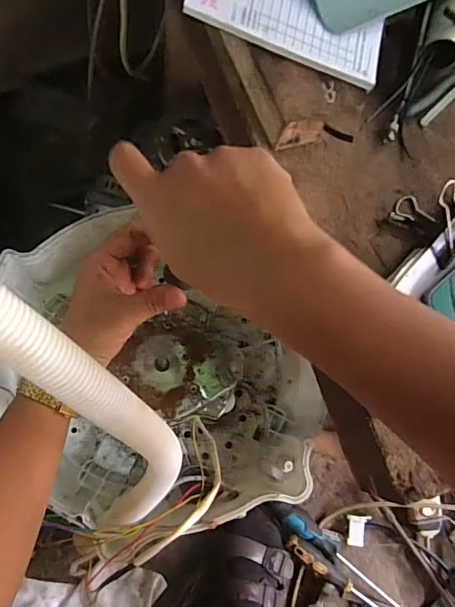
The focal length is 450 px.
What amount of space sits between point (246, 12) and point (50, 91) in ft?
1.297

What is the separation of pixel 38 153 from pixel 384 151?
0.492 metres

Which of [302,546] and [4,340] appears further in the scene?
[302,546]

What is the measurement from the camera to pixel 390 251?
0.390 metres

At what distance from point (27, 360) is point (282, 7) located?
1.039 feet

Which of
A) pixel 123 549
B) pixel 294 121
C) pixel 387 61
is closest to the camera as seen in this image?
pixel 294 121

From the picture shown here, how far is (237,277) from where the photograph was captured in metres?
0.241

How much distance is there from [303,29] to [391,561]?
0.659 metres

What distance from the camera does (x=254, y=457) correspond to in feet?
1.981

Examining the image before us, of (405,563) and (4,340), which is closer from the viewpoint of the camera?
(4,340)

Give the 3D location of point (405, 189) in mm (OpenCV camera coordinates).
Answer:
(144, -86, 405)

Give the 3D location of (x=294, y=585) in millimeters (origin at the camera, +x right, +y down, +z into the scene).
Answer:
(98, 411, 600)

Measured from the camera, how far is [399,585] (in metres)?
0.624

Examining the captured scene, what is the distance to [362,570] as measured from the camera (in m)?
0.625

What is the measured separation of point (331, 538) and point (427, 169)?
48.1 cm

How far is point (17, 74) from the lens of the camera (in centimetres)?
64.4

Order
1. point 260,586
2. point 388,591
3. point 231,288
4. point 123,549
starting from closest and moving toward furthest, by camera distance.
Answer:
point 231,288 → point 123,549 → point 260,586 → point 388,591

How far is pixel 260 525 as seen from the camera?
61.0 cm

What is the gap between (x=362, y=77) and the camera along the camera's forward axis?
37.9cm

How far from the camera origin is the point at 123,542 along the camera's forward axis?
0.465 metres

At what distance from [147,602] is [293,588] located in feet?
0.692

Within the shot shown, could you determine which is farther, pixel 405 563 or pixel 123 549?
pixel 405 563

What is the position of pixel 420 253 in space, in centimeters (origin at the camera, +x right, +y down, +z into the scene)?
(14.6, -3.3, 36.9)
